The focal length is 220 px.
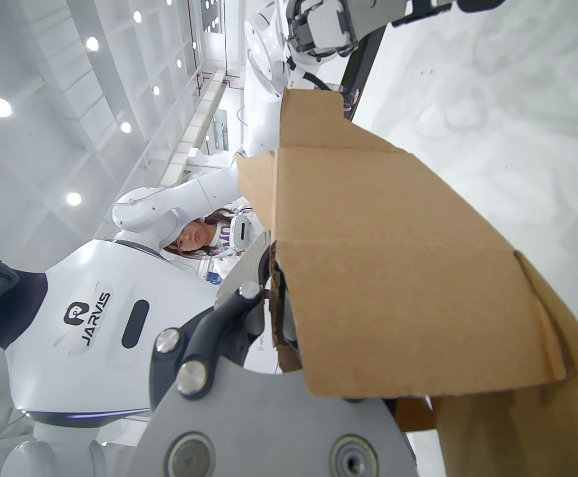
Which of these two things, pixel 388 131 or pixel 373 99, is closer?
pixel 388 131

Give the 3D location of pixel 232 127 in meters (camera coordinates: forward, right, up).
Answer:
(5.611, -1.433, 2.579)

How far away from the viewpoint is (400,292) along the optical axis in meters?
0.055

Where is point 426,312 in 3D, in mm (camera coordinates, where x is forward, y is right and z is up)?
(52, 35, -22)

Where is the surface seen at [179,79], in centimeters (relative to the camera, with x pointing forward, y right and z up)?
(532.7, -275.3, 373.5)

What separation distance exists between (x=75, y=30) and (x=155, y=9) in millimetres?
1796

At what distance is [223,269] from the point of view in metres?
0.928

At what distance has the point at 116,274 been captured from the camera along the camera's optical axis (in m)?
0.324

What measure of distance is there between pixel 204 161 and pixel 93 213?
2579mm

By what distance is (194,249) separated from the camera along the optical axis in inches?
35.68

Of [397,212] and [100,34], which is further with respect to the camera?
[100,34]

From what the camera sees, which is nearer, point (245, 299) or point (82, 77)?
point (245, 299)

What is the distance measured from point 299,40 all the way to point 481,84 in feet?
0.660

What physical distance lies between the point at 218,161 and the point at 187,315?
5.653 metres

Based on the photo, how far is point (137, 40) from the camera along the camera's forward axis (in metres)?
3.968

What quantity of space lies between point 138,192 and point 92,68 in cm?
524.9

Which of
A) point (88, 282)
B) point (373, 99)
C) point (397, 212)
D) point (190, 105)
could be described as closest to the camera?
point (397, 212)

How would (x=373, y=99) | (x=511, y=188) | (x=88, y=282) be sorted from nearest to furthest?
1. (x=511, y=188)
2. (x=88, y=282)
3. (x=373, y=99)

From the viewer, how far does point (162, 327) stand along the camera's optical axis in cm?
33.0

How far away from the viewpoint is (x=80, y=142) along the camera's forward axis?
3711mm

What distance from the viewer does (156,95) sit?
478.2cm

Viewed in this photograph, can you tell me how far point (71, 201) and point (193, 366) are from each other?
5276 mm

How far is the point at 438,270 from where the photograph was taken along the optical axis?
5.9 centimetres
